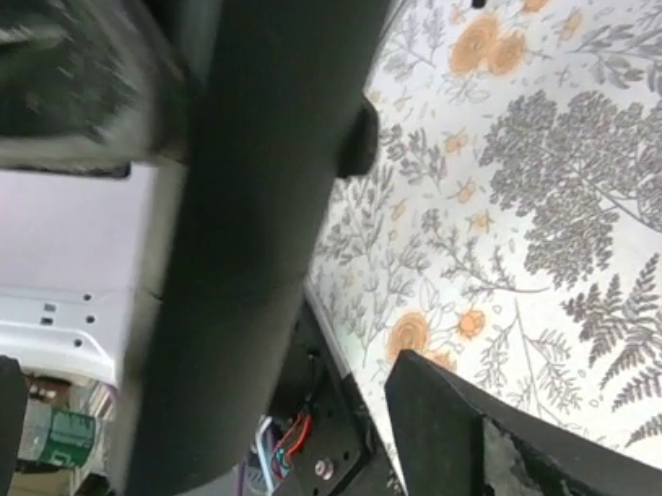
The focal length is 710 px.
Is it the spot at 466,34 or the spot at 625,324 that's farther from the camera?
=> The spot at 466,34
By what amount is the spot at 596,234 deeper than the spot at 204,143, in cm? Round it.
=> 28 centimeters
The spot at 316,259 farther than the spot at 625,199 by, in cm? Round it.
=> 23 centimeters
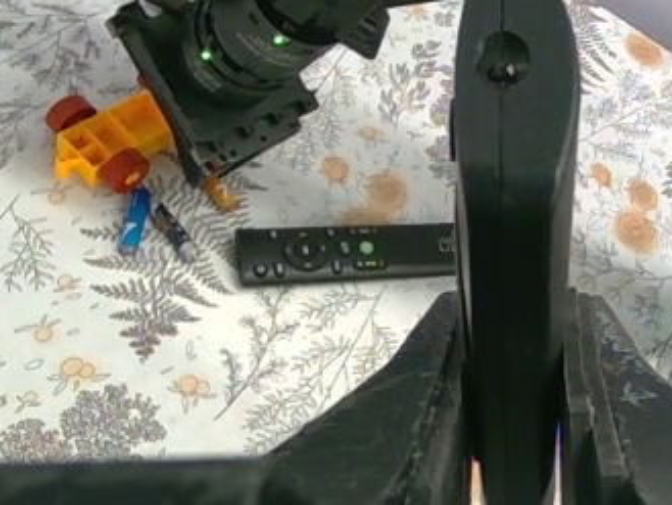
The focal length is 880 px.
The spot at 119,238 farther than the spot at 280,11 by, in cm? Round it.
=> 18 centimeters
